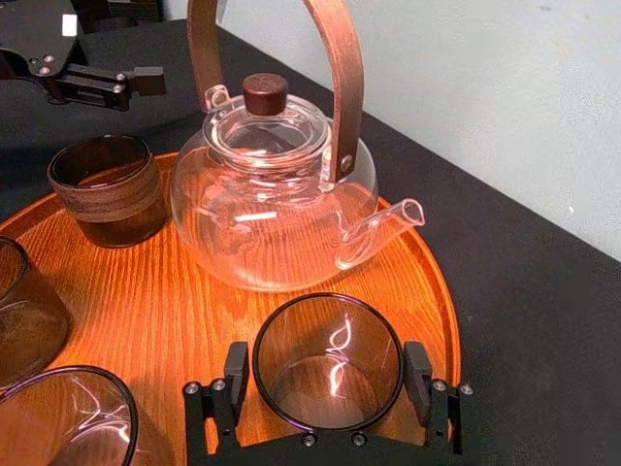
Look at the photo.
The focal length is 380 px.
[request] Could you figure out which of the wooden tray at pixel column 184, row 301 and the spot at pixel column 252, row 198 is farther away?
[reply] wooden tray at pixel column 184, row 301
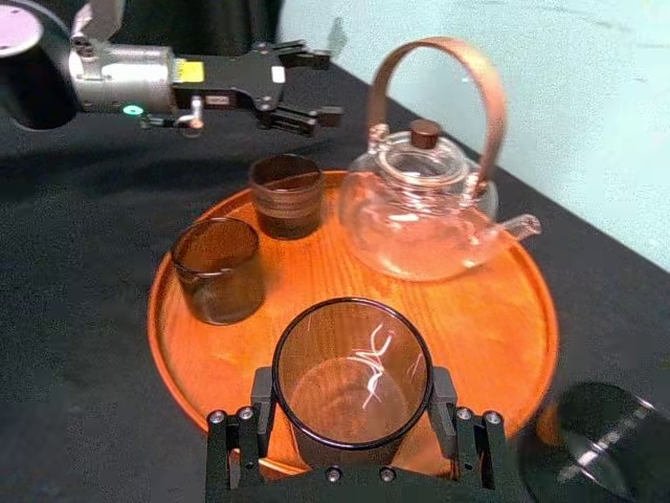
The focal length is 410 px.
[request] Could you figure out which of the spot at pixel column 73, row 61 and the spot at pixel column 171, row 195 is farther away?
[reply] spot at pixel column 171, row 195
